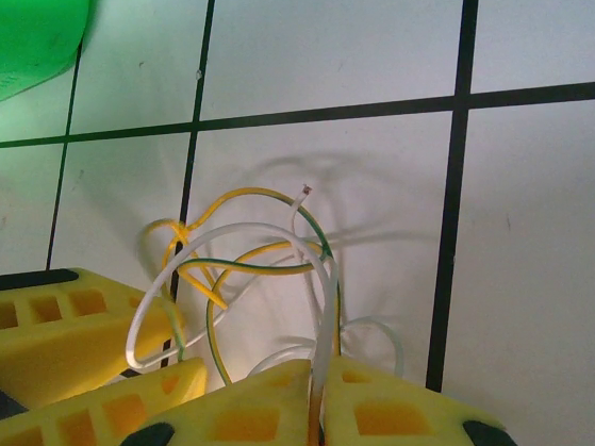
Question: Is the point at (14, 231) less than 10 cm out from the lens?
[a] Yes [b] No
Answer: [b] No

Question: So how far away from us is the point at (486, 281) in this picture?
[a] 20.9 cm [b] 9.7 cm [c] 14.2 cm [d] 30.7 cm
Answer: [b] 9.7 cm

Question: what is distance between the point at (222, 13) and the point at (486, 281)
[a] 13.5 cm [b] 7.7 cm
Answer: [a] 13.5 cm

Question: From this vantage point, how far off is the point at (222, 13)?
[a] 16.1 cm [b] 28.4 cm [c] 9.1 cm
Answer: [a] 16.1 cm

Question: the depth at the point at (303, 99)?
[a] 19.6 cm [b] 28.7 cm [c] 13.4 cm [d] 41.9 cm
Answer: [c] 13.4 cm

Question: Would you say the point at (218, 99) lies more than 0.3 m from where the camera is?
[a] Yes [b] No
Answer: [b] No

